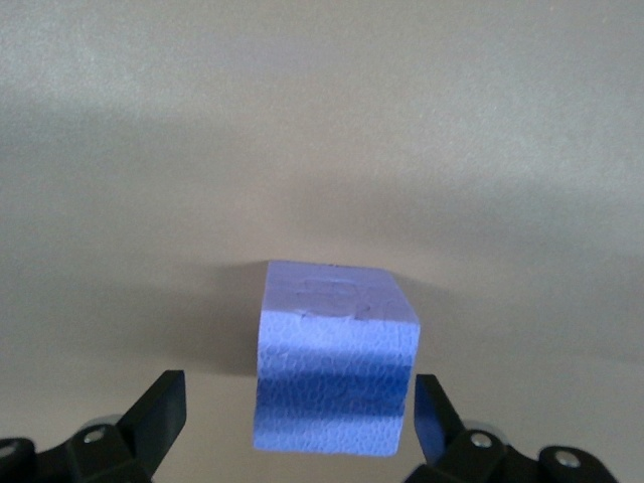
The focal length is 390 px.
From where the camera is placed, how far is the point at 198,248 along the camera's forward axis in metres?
0.184

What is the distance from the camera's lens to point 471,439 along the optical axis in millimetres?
106

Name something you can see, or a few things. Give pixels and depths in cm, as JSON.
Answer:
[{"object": "blue-purple foam cube", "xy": [337, 361], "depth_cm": 13.8}]

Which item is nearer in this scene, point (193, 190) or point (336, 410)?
point (336, 410)

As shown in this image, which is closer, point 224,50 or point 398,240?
point 224,50

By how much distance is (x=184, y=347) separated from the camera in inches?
7.76

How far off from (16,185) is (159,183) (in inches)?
2.46

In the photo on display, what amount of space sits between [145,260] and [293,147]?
0.288 feet

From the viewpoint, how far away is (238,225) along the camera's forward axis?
0.183 metres

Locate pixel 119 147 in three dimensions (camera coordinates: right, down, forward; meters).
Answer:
(-0.091, -0.043, 0.171)

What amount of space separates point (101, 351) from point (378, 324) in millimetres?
146

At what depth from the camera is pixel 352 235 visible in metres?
0.188

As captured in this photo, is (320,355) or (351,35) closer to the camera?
(320,355)

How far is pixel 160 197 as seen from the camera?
0.582 ft

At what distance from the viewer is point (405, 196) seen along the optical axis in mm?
185

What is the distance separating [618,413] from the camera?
226 millimetres

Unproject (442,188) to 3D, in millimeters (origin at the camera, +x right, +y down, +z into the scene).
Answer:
(56, -27, 186)
